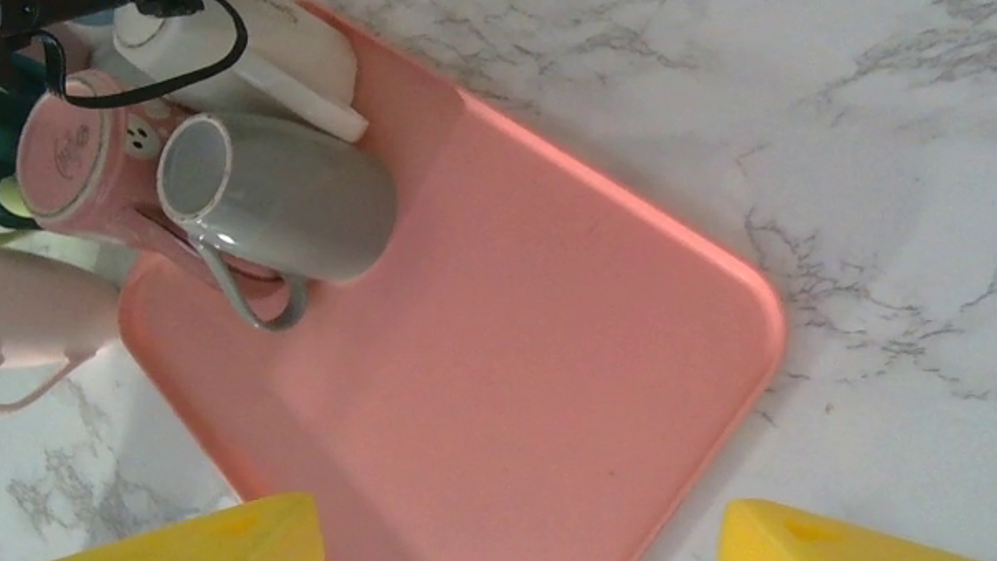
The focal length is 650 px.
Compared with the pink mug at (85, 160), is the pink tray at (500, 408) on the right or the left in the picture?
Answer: right
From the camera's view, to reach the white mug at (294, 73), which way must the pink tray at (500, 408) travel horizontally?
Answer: left
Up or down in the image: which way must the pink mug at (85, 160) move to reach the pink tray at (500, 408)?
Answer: down
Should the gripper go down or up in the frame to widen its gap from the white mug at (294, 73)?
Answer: down
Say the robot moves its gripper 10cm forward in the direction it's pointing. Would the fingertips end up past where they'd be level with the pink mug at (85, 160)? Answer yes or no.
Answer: No
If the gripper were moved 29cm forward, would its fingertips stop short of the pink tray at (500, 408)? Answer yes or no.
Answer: No
